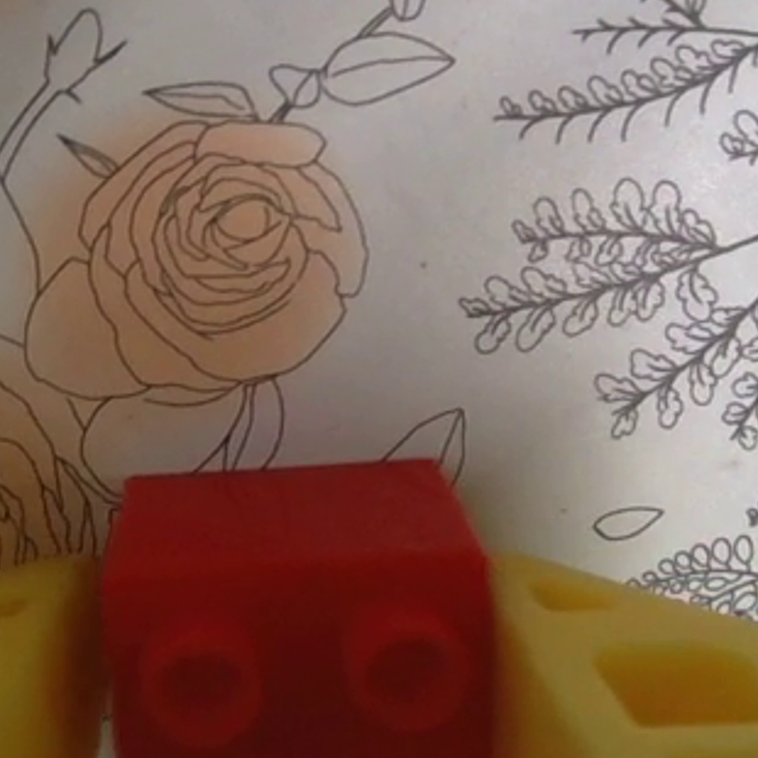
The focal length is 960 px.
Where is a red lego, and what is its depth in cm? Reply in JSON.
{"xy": [299, 612], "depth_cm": 7.6}
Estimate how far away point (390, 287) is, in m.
0.092
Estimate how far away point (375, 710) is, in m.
0.075
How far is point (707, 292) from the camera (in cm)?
9.3
